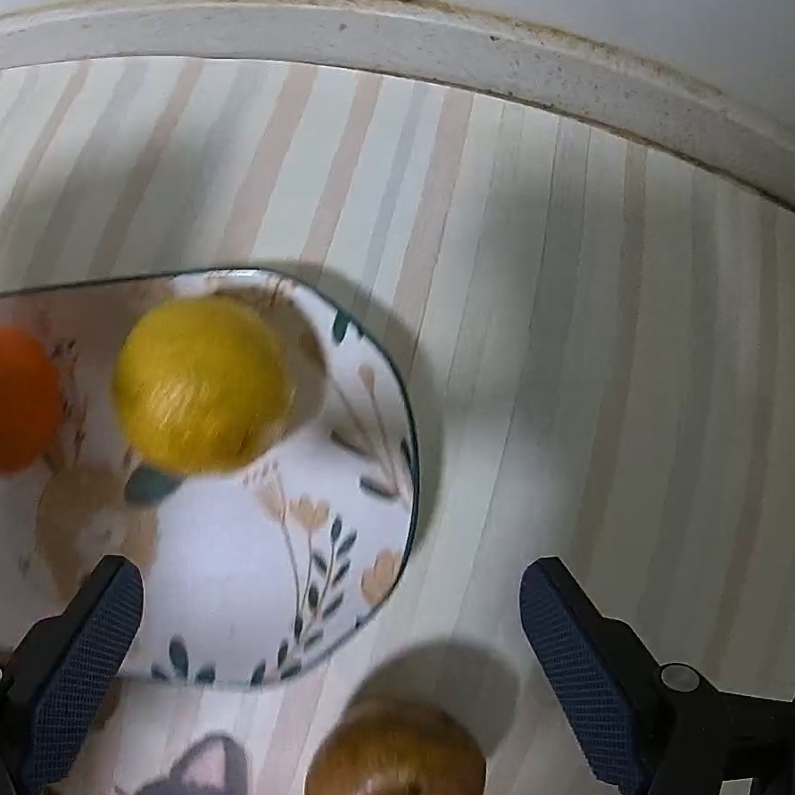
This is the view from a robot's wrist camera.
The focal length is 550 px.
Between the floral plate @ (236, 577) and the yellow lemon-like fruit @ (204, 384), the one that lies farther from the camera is the floral plate.
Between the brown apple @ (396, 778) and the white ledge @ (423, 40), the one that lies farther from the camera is the white ledge.
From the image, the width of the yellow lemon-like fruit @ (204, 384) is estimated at 0.057 meters.
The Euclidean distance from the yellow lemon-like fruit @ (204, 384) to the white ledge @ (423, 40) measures 0.194 meters.
